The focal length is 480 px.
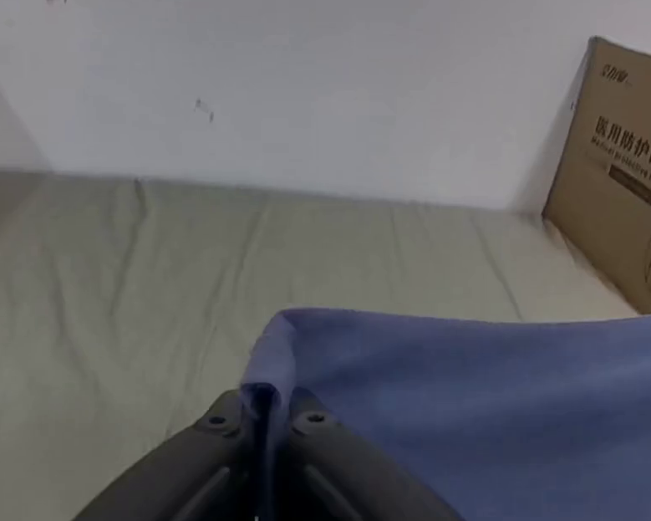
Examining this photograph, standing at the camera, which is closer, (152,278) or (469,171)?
(152,278)

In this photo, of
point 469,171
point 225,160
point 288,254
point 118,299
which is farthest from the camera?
point 469,171

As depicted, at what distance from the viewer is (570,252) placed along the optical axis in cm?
106.3

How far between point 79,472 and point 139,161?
737 mm

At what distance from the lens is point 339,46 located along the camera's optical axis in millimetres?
925

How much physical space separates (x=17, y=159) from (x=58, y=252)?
404 mm

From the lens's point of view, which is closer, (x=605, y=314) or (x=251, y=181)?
(x=605, y=314)

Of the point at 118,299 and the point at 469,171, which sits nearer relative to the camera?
the point at 118,299

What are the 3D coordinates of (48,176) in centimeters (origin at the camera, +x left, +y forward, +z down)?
(61.0, 91.5, -17.4)

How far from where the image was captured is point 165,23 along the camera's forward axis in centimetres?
82.8

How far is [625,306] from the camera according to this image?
0.89 m

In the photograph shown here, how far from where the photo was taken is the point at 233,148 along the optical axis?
100.4cm

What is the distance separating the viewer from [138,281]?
0.68 m

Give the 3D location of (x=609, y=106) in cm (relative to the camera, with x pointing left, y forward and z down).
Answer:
(-70.1, 99.1, -34.4)

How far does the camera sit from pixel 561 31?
994mm

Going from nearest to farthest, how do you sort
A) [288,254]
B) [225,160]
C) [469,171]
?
1. [288,254]
2. [225,160]
3. [469,171]

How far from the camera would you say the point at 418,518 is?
6.9 cm

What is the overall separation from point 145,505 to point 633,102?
1192mm

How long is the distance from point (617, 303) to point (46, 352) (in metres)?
1.04

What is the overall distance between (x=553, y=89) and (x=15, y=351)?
1.25 metres

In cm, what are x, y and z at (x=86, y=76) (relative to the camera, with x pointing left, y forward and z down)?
(49.4, 85.0, -37.7)

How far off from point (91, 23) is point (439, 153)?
0.84m

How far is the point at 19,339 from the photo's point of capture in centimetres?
52.6
